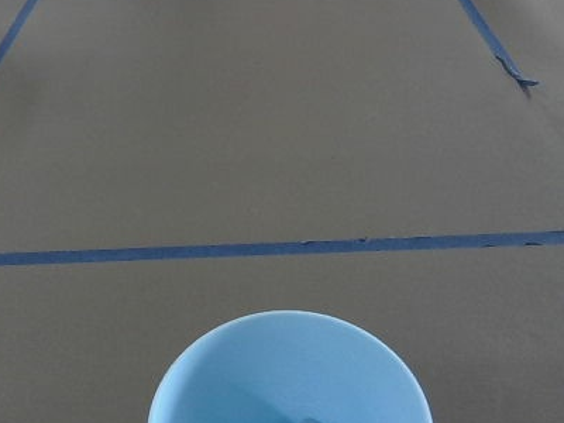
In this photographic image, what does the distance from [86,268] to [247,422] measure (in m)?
0.16

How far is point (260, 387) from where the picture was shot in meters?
0.22

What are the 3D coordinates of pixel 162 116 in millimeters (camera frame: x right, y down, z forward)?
(-84, -67, 461)

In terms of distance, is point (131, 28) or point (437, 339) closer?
point (437, 339)

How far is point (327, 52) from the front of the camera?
0.53 metres

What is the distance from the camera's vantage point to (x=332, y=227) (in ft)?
1.21

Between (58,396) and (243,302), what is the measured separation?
0.317 feet

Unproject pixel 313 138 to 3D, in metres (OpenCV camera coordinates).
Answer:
(0.021, -0.048, 0.436)

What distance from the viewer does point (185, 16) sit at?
588mm

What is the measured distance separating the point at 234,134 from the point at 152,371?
7.69 inches

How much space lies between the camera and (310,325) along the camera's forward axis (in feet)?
0.67

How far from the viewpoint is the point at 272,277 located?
0.34 metres

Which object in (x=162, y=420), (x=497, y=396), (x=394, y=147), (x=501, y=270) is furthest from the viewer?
(x=394, y=147)

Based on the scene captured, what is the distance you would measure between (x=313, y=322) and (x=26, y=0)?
545 mm

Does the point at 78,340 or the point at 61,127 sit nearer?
the point at 78,340

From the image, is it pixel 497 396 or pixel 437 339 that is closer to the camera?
pixel 497 396

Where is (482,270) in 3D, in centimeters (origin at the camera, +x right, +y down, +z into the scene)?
(10.3, 3.0, 34.1)

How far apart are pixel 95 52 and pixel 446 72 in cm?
28.1

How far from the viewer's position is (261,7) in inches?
23.55

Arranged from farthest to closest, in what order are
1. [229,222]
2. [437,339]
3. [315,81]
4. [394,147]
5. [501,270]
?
1. [315,81]
2. [394,147]
3. [229,222]
4. [501,270]
5. [437,339]

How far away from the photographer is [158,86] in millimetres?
494

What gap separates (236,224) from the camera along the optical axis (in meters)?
0.37

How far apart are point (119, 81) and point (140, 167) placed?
11.7 cm
